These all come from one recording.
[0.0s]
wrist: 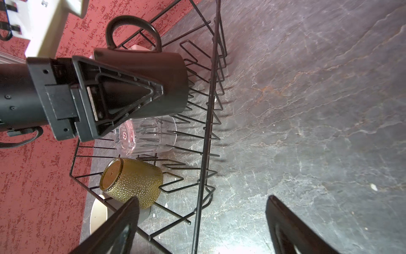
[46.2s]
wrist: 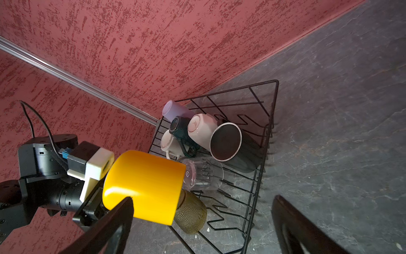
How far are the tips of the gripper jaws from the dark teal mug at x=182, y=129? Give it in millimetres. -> Approximately 339 mm.
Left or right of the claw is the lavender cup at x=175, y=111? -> Left.
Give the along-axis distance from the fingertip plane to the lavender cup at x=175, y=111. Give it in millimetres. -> Approximately 403 mm.
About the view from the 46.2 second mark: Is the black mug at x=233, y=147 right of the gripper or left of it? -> Right.
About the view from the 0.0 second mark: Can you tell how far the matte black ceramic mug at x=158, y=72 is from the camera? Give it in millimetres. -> Approximately 162 mm.
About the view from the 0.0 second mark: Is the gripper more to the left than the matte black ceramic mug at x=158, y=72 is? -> No.
